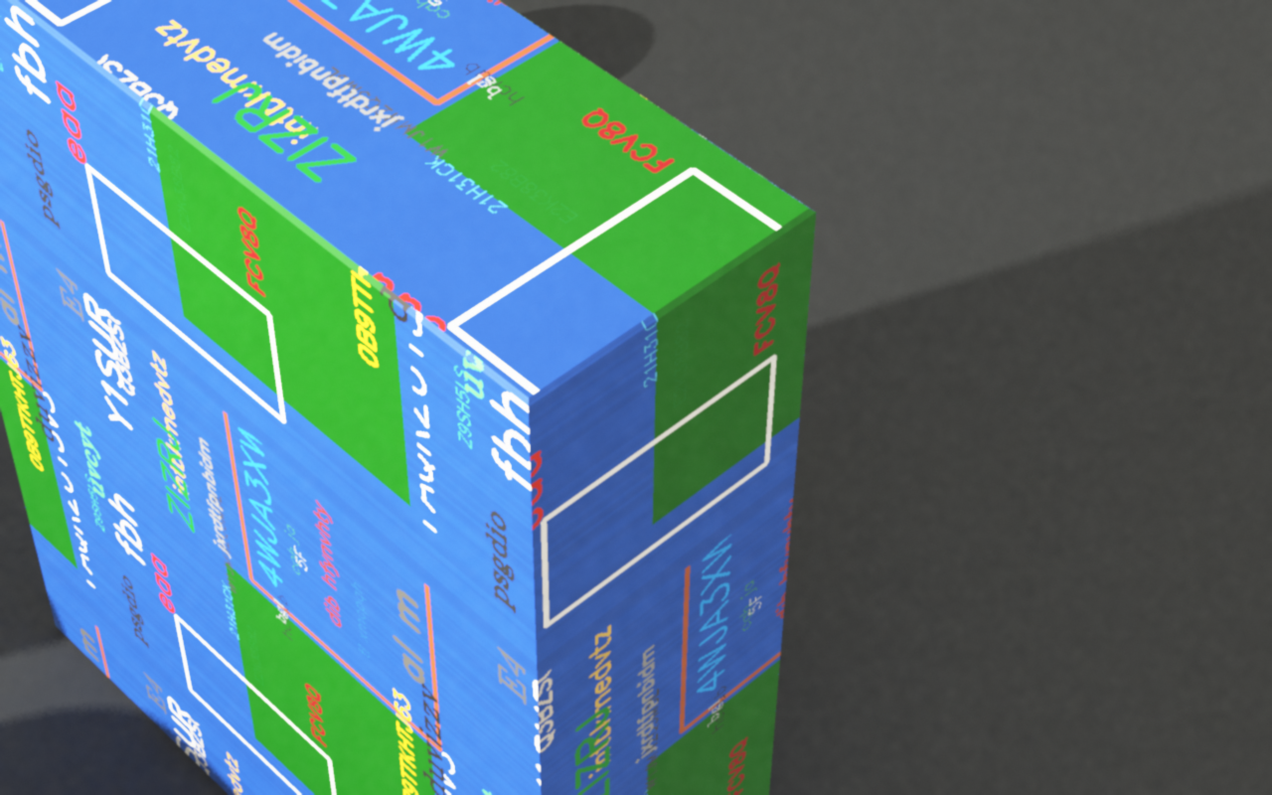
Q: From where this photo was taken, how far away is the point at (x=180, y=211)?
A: About 41 cm from the camera.
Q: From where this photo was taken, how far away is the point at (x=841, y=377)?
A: About 64 cm from the camera.
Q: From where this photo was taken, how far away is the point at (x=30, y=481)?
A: About 54 cm from the camera.
